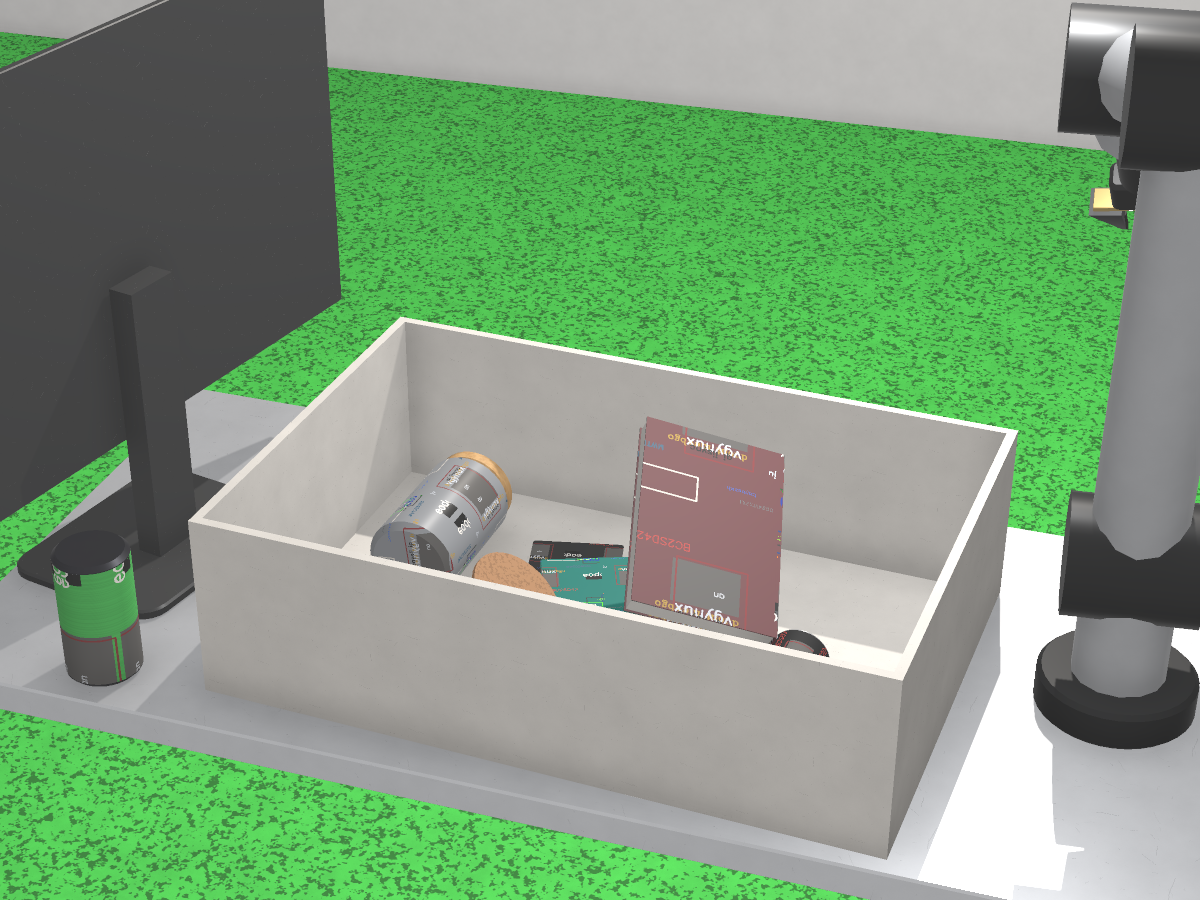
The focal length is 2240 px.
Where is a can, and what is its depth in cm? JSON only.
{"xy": [97, 607], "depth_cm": 187.3}
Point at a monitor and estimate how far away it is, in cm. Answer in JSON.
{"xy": [154, 251], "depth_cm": 199.6}
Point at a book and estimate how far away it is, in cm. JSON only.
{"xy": [706, 532], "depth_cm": 191.4}
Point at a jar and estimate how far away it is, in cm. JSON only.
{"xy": [447, 515], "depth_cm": 201.1}
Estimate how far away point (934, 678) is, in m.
1.78
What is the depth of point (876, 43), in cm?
519.1
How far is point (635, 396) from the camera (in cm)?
208.6
